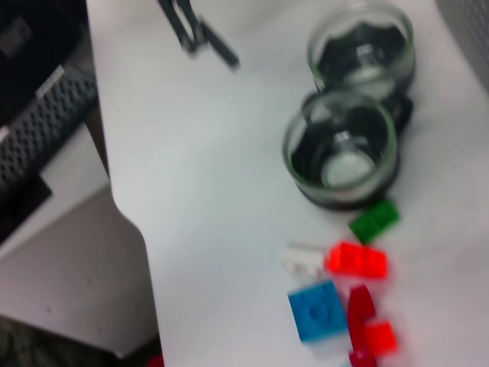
grip width for the small orange-red block near (348, 259): 0.020 metres
the small orange-red block near (348, 259) to the green block near (367, 227) dist: 0.028 metres
the green block near (367, 227)_width: 0.017 metres
length of the green block near (367, 227): 0.031 metres
the small orange-red block near (348, 259) length: 0.036 metres
